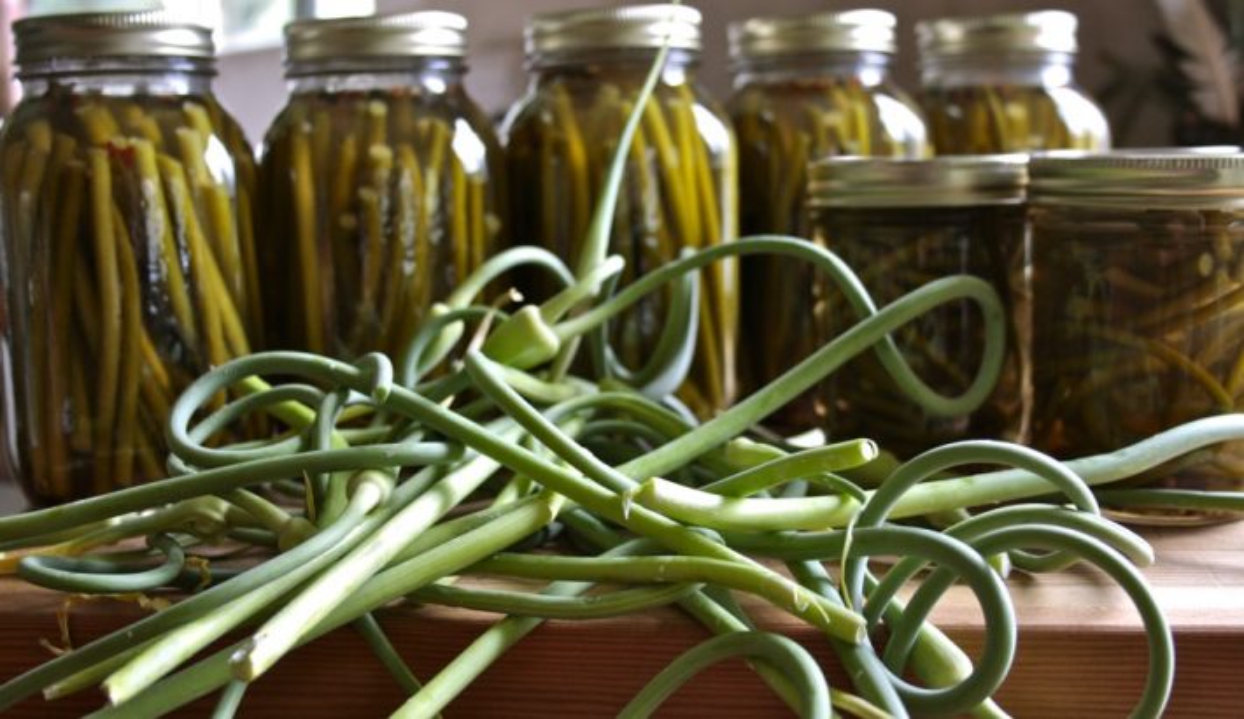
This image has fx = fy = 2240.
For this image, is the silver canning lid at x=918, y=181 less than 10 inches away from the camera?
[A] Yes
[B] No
B
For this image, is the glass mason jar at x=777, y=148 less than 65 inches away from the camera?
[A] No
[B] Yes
B
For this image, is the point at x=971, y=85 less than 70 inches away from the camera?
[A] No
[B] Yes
B
